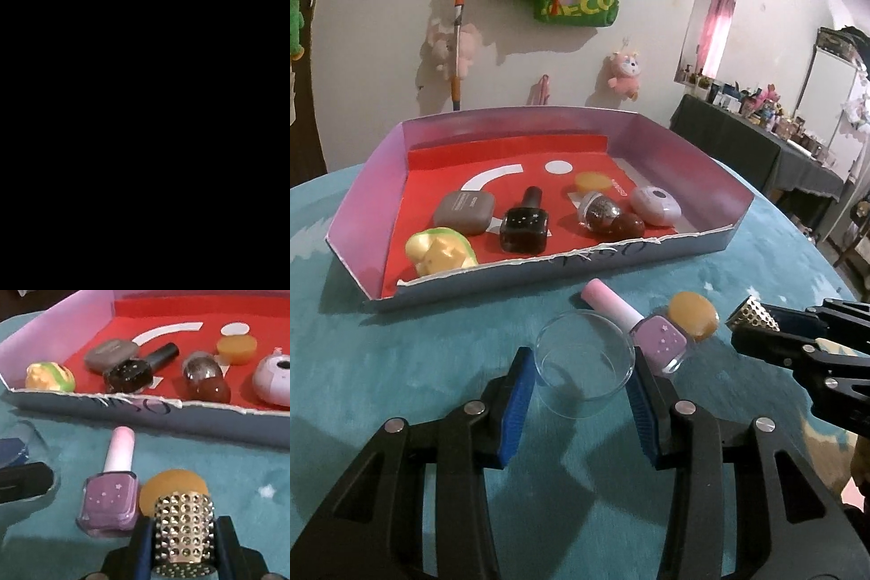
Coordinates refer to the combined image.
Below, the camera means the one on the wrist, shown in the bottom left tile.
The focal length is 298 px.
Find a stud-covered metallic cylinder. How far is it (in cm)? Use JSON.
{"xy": [184, 533], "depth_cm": 10.6}
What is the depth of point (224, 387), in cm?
20.6
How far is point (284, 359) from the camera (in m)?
0.21
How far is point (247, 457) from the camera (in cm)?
18.8
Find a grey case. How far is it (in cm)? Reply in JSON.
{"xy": [112, 353], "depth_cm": 27.8}
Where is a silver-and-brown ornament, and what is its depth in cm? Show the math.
Position in the image: (206, 380)
Opposite edges: (187, 388), (222, 373)
Size in the image = √((222 − 187)² + (388 − 373)²) = 38 px
Physical size ≈ 2.9 cm
Depth = focal length × physical size ÷ size in the image = 298 × 2.9 ÷ 38 = 22.7 cm
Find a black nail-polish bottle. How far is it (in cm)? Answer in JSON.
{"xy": [141, 368], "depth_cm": 24.2}
